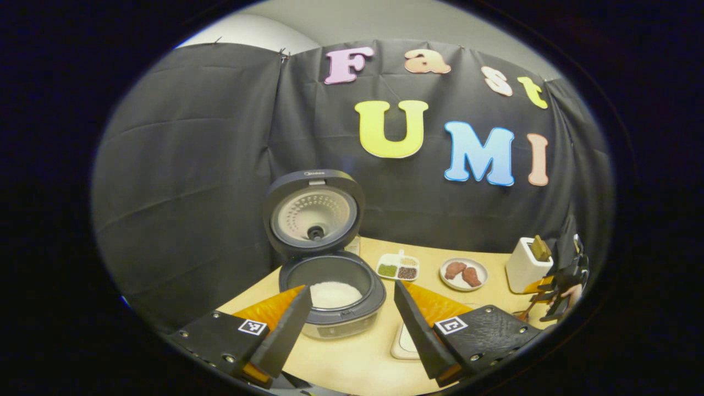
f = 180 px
The rice cooker near <333, 294> is how far from the camera? -> 44.2 centimetres
Q: distance between the rice cooker near <333, 294> and pixel <408, 144>? -> 76.2 centimetres
What's the camera's distance to pixel <406, 321>? -> 9.3 centimetres
